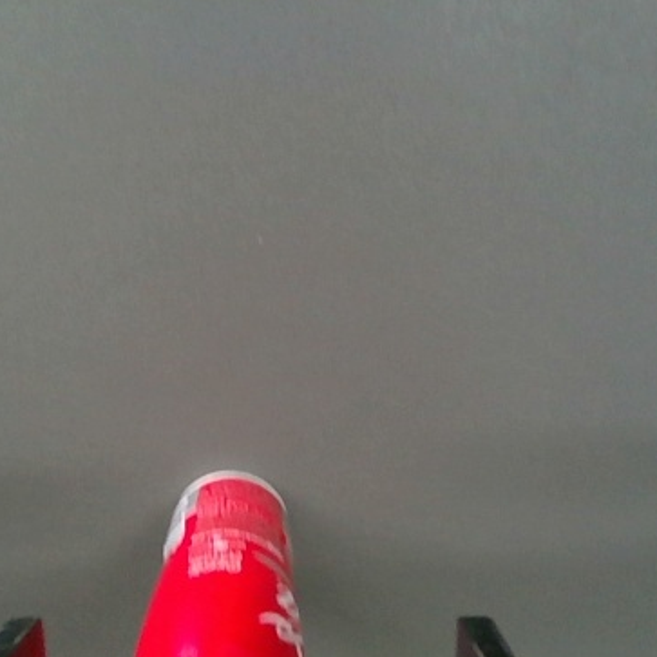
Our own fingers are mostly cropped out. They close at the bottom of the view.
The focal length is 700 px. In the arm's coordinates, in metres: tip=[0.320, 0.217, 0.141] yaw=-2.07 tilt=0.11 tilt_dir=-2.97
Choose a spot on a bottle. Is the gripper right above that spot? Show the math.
Bottle: pixel (221, 654)
Spot straight below the gripper: (242, 438)
Offset right in the image ≈ -0.006 m
Offset up in the image ≈ -0.022 m
Image right, in the arm's axes = (cos(yaw), sin(yaw)) = (cos(-2.07), sin(-2.07)) = (-0.479, -0.878)
Image up, in the arm's axes = (-sin(yaw), cos(yaw)) = (0.878, -0.479)
Move = offset right * image right + offset up * image up = -0.006 * (-0.479, -0.878) + (-0.022) * (0.878, -0.479) = (-0.016, 0.016) m
Target = tip + move = (0.320, 0.217) + (-0.016, 0.016) = (0.304, 0.233) m
Distance to move = sqrt((-0.016)^2 + 0.016^2) = 0.023 m
Lined up (within 0.02 m)? 0.023 >= 0.02, so no
